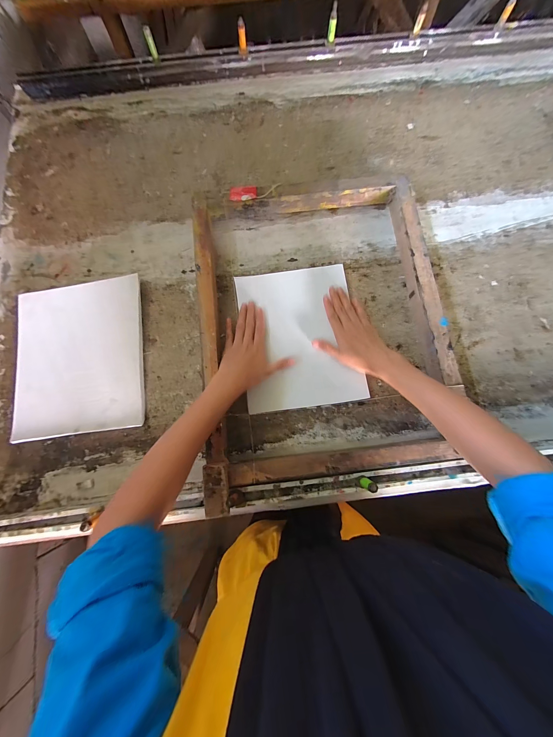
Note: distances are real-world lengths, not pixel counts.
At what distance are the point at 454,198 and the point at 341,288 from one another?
0.32 m

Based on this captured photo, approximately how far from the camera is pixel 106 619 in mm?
191

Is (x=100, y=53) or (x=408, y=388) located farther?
(x=100, y=53)

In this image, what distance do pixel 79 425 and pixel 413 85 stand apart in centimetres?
97.2

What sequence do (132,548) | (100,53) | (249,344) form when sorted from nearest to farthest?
(132,548), (249,344), (100,53)

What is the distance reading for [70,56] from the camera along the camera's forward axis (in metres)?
1.34

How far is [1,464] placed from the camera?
1.406 feet

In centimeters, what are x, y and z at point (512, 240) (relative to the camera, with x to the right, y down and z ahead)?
(45.6, -24.8, 50.1)

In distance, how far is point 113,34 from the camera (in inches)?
30.83

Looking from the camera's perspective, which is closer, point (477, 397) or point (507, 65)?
point (477, 397)

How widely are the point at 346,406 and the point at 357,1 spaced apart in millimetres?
1170

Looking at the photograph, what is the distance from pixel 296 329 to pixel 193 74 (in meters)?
0.64

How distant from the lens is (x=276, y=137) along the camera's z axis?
0.56m

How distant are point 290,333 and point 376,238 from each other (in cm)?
26.4

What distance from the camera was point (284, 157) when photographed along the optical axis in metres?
0.55

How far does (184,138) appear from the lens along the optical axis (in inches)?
21.85

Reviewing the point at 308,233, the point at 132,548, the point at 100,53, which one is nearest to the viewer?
the point at 132,548

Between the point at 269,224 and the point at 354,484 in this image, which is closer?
the point at 354,484

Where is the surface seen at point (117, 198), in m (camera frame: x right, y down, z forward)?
(-0.323, -0.347, 0.529)

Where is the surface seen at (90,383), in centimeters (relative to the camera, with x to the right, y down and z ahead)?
(-31.1, 2.5, 43.9)

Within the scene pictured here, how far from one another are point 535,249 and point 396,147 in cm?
34.8

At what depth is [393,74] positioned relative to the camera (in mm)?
582

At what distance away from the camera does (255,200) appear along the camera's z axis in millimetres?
476
